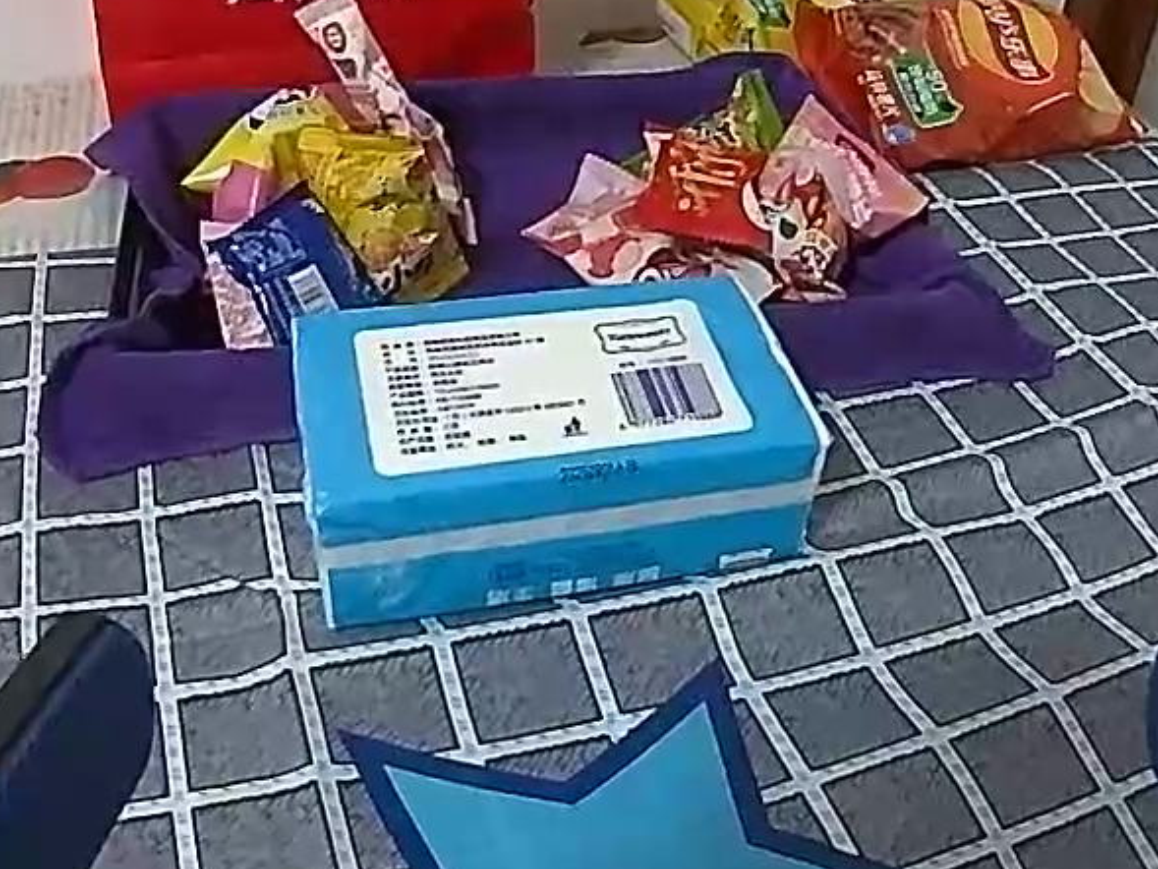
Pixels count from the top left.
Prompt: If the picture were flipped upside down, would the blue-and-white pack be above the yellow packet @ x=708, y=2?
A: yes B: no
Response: A

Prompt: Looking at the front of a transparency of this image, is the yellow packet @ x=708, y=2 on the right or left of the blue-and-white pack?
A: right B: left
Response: A

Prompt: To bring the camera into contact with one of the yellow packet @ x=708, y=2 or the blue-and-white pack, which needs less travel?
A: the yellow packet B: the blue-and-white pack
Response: B

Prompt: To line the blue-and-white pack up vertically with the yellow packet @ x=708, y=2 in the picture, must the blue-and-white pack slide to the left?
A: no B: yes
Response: A

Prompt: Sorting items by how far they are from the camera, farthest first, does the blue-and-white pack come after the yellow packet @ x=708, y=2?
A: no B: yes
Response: B

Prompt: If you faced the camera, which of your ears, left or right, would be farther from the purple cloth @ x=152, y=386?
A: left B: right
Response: A

